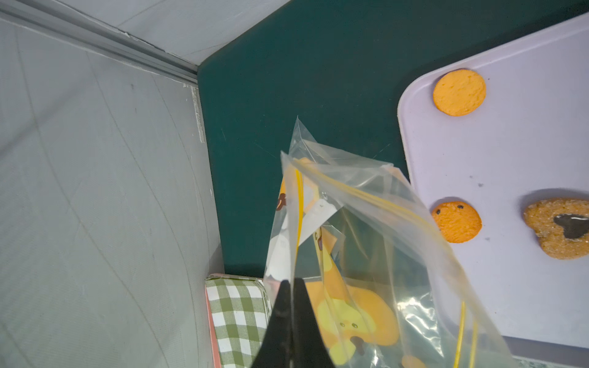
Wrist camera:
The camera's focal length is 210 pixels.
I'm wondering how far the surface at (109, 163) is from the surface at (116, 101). 3.9 inches
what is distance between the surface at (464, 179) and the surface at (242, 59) 14.1 inches
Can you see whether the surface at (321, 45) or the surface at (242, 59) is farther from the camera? The surface at (242, 59)
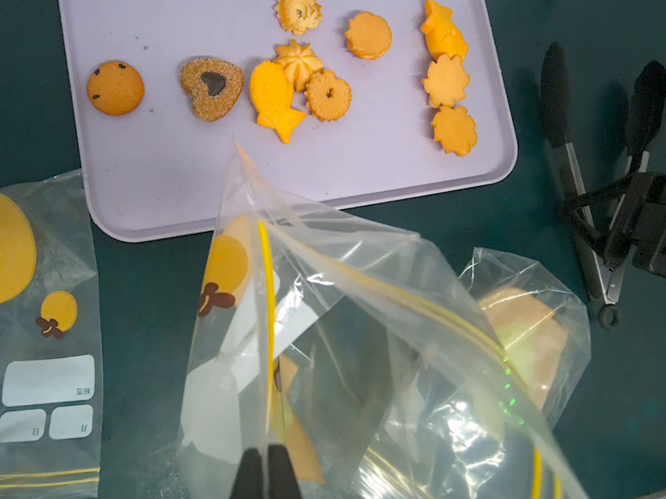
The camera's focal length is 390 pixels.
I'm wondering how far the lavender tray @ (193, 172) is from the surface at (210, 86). 2.7 inches
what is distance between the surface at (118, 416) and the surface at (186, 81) 9.8 inches
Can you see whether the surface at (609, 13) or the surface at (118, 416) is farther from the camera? The surface at (609, 13)
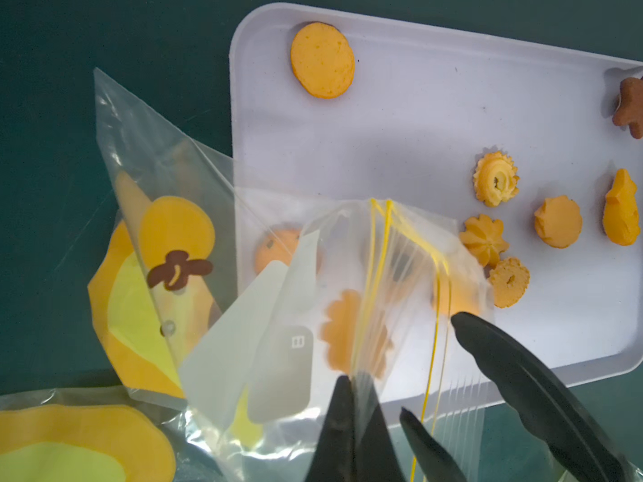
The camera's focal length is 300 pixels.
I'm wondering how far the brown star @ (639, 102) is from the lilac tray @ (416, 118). 8.2 inches
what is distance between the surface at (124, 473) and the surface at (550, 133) 14.7 inches
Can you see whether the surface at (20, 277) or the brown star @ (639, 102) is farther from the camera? The brown star @ (639, 102)
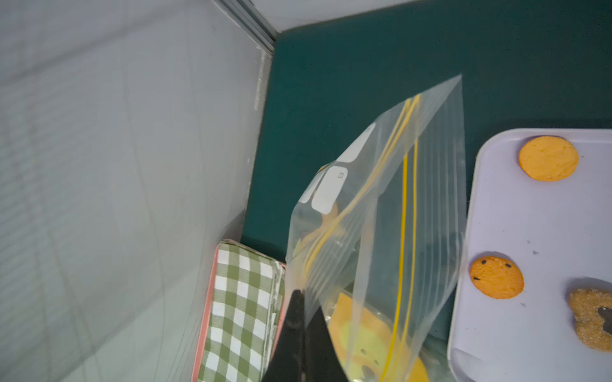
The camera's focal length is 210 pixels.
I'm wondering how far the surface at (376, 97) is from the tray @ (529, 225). 8.8 inches
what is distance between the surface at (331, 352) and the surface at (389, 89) 12.6 inches
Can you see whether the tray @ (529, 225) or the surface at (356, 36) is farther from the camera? The surface at (356, 36)
